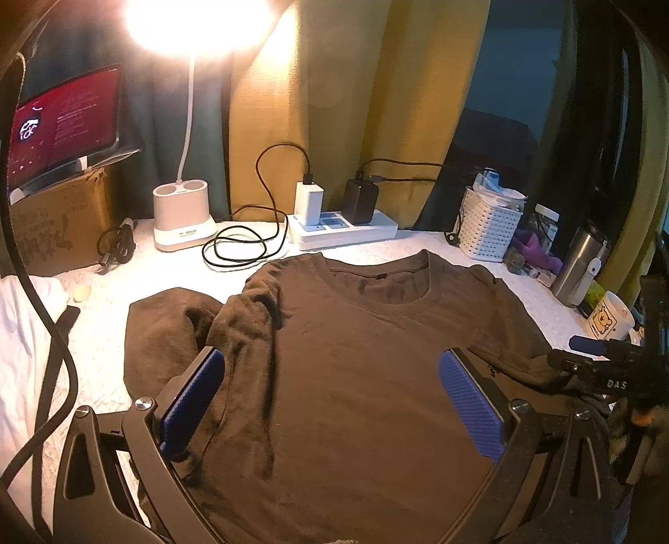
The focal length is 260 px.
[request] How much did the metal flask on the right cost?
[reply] The photo can't tell.
[request] Could you check if the power strip seen at (343, 228) is closer to the camera than 660 millimetres?
[reply] yes
[request] Using depth, how far is the spot at pixel (458, 446) from the power strip seen at (343, 228)? Use millimetres. No need to be exact. Spell it out.
[reply] three hundred twenty-eight millimetres
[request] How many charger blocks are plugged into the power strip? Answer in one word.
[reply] Two
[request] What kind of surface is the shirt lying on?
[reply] It is lying on a white-covered table in front of curtains.
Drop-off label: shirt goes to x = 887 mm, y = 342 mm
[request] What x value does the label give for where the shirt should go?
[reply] 887 mm
